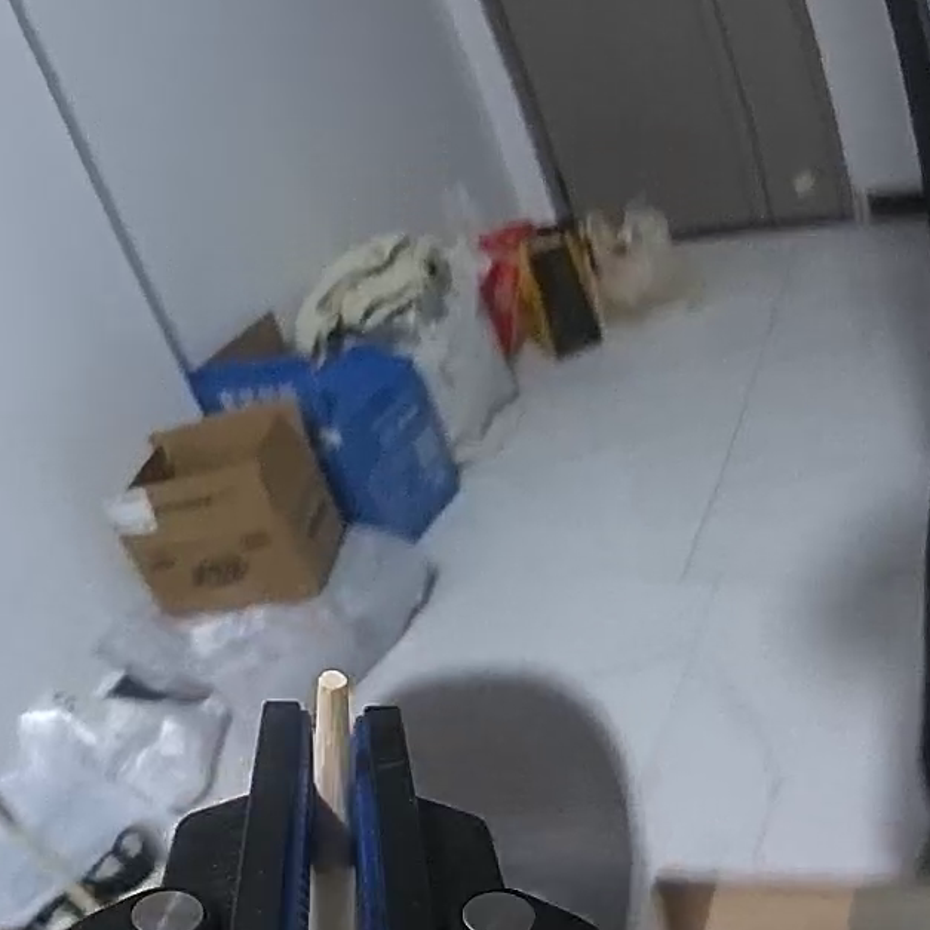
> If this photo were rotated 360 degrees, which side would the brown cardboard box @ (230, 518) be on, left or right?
left
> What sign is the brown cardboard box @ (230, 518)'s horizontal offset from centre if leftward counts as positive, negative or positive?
positive
